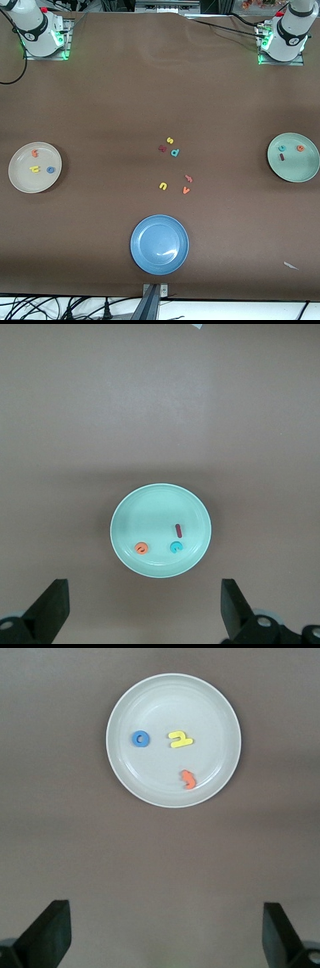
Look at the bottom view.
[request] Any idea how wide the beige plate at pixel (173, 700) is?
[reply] Approximately 0.200 meters.
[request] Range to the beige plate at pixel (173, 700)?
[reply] Close to 0.483 meters.
